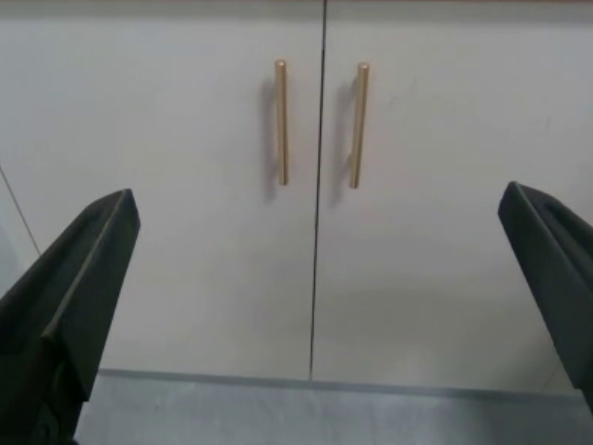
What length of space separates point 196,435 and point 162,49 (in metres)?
0.711

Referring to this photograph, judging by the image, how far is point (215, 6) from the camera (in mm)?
461

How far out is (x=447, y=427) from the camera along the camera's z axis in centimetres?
91.0

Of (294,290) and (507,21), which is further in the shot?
(294,290)

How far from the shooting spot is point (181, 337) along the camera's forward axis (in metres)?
0.803

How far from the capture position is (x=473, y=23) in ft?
1.504

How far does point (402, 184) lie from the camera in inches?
22.97

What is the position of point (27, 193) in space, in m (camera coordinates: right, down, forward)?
(-0.354, -0.037, 0.625)

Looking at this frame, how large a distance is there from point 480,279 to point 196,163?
415 millimetres

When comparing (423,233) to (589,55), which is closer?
(589,55)

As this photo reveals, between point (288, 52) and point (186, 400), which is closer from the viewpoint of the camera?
point (288, 52)

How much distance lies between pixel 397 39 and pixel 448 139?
0.129m

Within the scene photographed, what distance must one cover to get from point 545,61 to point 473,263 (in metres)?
0.281

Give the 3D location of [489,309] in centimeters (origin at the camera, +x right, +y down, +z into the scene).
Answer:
(28.3, 13.0, 71.9)

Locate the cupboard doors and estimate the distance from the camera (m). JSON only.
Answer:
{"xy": [181, 174], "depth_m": 0.590}

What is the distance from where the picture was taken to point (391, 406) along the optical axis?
3.101ft

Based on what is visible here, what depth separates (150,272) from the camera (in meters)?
0.706

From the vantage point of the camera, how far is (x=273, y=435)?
0.902 meters
